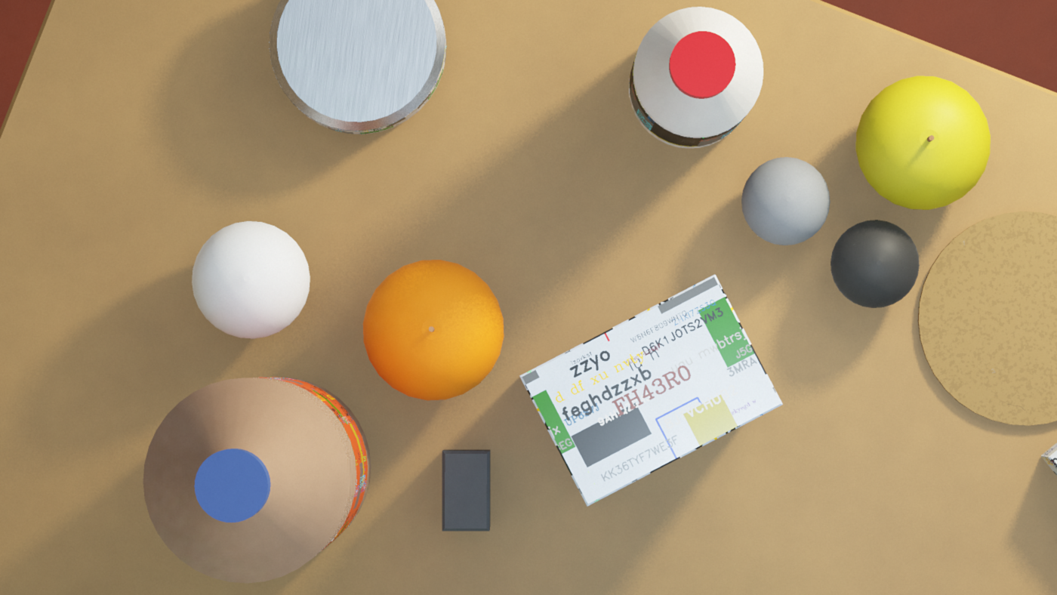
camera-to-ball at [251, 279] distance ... 5.9 ft
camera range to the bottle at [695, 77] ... 5.7 ft
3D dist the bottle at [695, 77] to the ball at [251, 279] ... 0.8 ft
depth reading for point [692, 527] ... 6.1 ft
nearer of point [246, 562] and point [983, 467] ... Point [246, 562]
